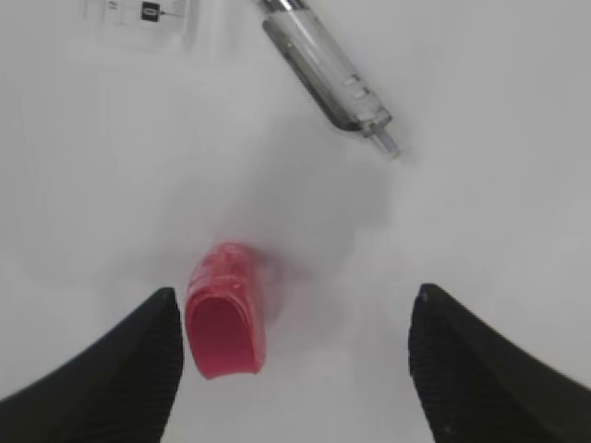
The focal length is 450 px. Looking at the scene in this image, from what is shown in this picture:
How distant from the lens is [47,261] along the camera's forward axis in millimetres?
159

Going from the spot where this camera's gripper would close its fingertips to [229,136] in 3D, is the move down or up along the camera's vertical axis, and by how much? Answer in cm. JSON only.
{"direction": "up", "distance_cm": 4.8}

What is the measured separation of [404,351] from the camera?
0.554 ft

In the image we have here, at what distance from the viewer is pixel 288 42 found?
0.451ft

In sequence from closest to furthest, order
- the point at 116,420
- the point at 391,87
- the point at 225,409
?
the point at 116,420
the point at 391,87
the point at 225,409

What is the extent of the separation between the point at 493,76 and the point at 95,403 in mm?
142

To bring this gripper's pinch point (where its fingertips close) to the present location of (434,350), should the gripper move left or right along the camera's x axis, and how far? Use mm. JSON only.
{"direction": "right", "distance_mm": 32}

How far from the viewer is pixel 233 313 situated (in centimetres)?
12.7

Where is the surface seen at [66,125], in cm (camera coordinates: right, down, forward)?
(-7.5, -2.5, 14.9)

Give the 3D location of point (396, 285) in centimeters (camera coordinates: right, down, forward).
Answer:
(3.6, 2.9, 16.3)

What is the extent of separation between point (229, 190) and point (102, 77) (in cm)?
5.4

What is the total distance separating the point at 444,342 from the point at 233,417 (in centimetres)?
10.8

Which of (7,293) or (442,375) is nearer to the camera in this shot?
(442,375)

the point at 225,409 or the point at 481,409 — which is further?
the point at 225,409

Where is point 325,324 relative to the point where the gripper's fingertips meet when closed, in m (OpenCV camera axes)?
(0.012, 0.019, 0.045)

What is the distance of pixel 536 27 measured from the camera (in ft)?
0.47

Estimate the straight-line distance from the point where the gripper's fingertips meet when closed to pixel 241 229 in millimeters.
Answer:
44

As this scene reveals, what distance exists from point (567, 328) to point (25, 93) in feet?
0.67

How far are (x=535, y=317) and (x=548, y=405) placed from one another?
0.11 meters

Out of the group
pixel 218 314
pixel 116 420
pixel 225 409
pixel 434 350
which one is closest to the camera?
pixel 116 420

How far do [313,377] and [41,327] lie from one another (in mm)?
100

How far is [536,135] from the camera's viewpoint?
0.15 metres

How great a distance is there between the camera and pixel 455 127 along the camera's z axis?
0.495 ft

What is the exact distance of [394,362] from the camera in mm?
170

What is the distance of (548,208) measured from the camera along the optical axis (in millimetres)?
158

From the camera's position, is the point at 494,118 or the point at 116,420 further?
the point at 494,118

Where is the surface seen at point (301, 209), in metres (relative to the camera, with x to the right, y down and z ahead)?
(0.001, 0.002, 0.156)
